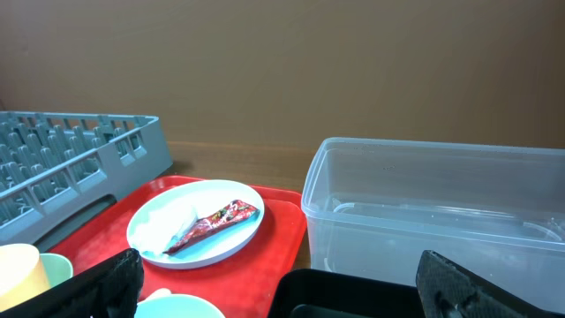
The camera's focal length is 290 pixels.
Question: The plate @ (203, 197): nearer than 16 centimetres to the end effector's fingertips?
Answer: No

Question: What is the forward (approach-axis) distance from the jaw tips to the yellow cup? In cm, please. Round it. Spell it out.
Answer: Nine centimetres

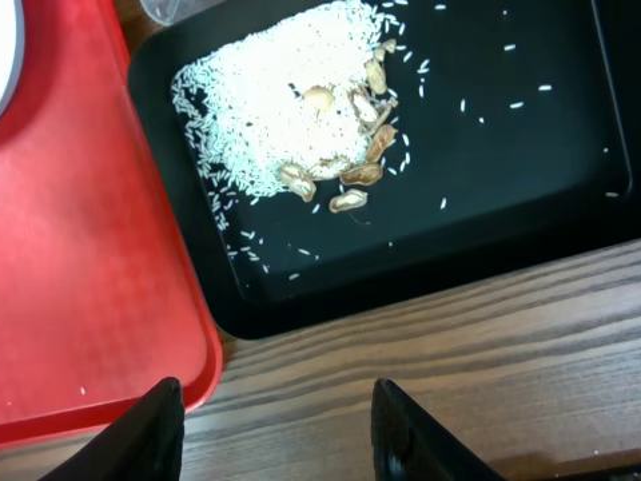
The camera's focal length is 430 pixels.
Question: The black tray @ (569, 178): nearer than 46 centimetres to the end effector's fingertips?
Answer: Yes

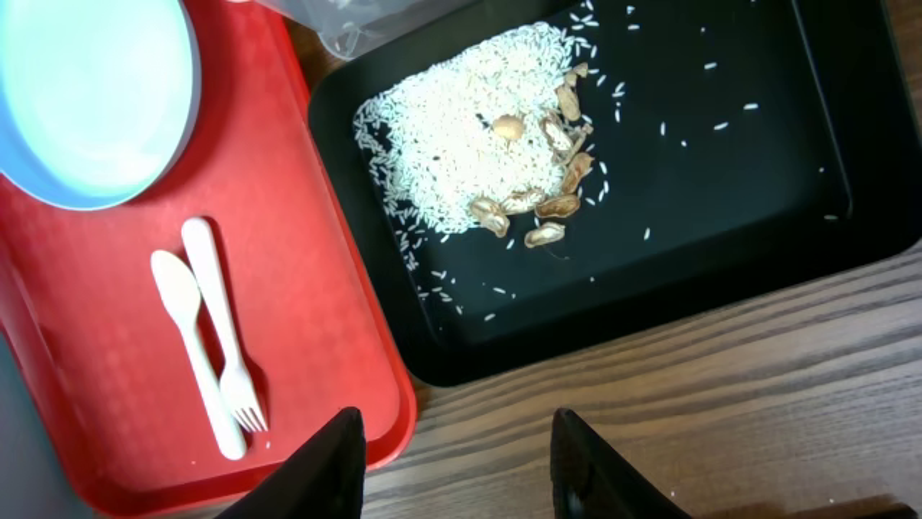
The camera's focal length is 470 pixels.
Question: The black tray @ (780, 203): nearer than 50 centimetres to the end effector's fingertips?
Answer: Yes

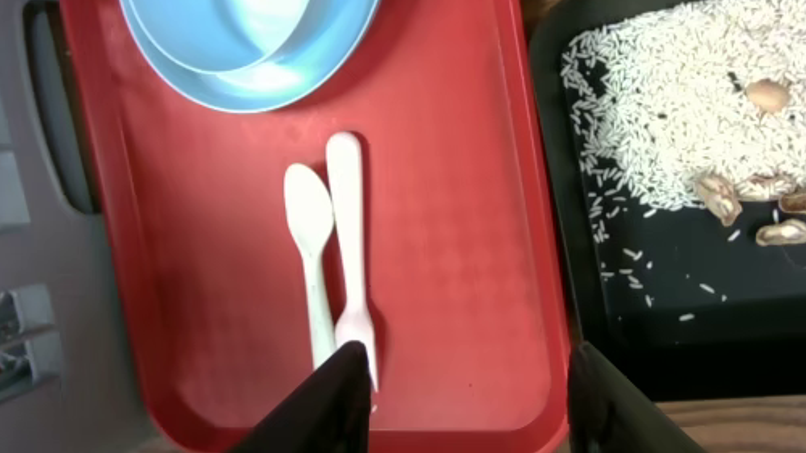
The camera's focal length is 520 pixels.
Question: The pale blue plate @ (258, 89): nearer than 60 centimetres to the end effector's fingertips?
Answer: Yes

